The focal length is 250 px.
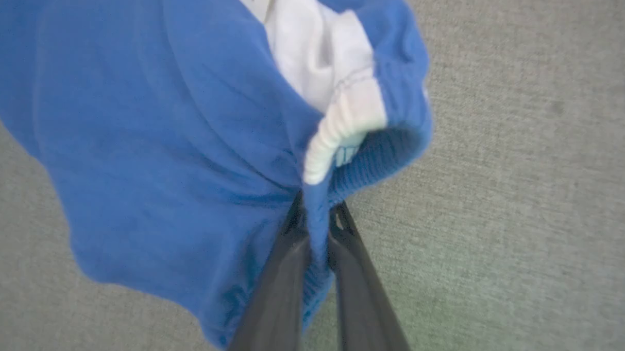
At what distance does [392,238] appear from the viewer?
0.100m

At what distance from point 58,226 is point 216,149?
9.9cm

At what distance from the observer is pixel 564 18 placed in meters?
0.102

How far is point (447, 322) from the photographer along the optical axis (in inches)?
3.70

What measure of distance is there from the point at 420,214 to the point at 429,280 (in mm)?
25

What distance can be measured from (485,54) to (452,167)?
0.164ft

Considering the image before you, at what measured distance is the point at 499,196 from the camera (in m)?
0.096

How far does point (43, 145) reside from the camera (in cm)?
11.6

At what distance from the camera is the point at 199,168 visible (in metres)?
0.106

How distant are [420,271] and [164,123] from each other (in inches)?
4.79

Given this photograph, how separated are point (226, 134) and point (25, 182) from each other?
0.417ft

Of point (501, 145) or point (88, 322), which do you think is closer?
point (501, 145)

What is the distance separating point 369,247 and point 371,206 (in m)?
0.016

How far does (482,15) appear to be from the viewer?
107 mm

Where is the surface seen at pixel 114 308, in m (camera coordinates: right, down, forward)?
(-0.093, 0.063, 0.116)

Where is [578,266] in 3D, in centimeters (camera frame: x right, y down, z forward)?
(9.6, 3.3, 8.9)

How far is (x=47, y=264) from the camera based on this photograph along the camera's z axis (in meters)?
0.124

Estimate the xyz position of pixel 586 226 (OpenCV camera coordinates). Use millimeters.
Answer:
(100, 19, 90)

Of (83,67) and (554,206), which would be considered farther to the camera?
(83,67)

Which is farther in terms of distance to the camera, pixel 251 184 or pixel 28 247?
pixel 28 247

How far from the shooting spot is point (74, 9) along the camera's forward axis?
0.405 ft
